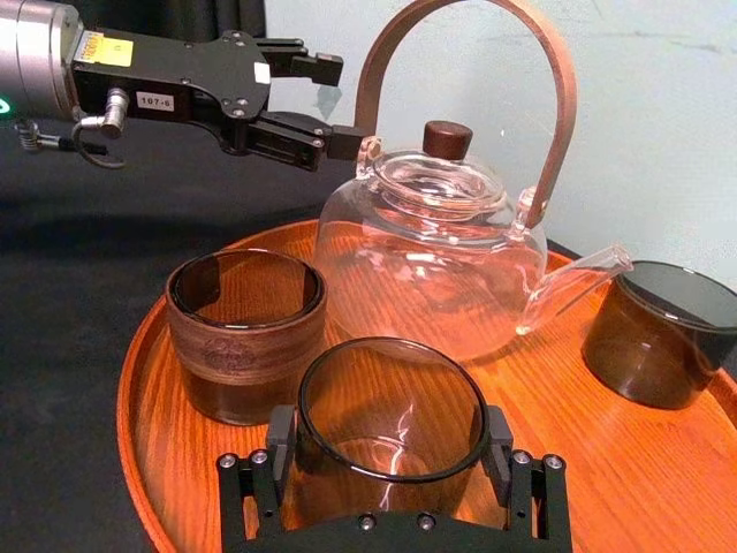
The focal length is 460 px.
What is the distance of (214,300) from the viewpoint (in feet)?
0.773

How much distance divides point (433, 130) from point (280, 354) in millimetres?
144

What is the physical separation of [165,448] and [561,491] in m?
0.159

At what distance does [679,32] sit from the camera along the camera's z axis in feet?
1.081

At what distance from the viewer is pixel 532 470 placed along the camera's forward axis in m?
0.149

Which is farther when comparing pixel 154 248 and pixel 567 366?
pixel 154 248

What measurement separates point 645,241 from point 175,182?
0.444 metres

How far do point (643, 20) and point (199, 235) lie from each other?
388 mm

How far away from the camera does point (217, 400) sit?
198 millimetres

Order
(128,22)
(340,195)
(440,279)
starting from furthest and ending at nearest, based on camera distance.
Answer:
(128,22) > (340,195) > (440,279)

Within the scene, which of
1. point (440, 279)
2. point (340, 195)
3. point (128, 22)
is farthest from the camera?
point (128, 22)

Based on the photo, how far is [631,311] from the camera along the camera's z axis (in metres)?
0.244

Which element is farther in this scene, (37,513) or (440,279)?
(440,279)

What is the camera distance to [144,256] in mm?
337

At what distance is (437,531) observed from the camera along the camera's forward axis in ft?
0.392

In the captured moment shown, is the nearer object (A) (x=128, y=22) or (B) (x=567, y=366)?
(B) (x=567, y=366)

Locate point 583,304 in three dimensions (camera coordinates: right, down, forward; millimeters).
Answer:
(157, 16, 334)

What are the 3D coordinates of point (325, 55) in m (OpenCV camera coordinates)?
(-0.031, -0.154, 0.304)

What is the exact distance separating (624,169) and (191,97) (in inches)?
13.51

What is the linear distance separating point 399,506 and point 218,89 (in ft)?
0.731

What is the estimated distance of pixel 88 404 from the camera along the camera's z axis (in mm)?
218

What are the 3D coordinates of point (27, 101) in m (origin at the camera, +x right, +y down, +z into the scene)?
(-0.172, -0.091, 0.226)

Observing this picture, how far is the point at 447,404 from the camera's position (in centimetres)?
18.1
